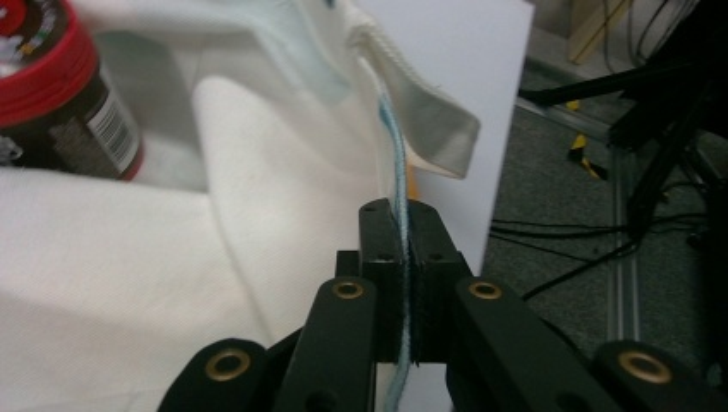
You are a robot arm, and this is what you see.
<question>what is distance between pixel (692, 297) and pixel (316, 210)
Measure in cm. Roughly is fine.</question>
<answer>124 cm</answer>
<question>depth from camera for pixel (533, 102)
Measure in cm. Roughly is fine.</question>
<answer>122 cm</answer>
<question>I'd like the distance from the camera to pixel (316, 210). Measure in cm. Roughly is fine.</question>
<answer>14 cm</answer>
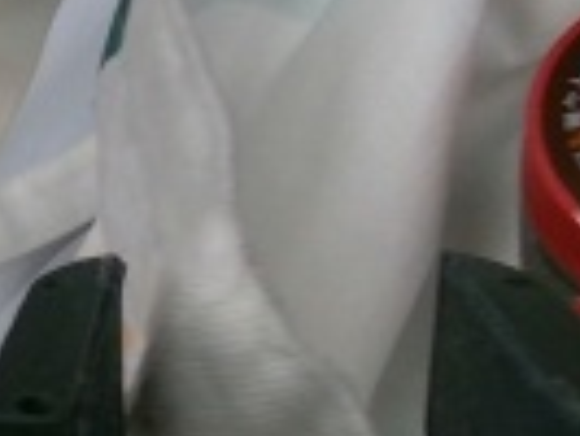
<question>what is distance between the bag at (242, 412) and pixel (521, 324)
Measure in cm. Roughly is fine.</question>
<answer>3 cm</answer>
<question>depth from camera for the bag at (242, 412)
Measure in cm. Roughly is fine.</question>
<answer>9 cm</answer>
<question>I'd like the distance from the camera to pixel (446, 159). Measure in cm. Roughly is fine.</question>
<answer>20 cm</answer>
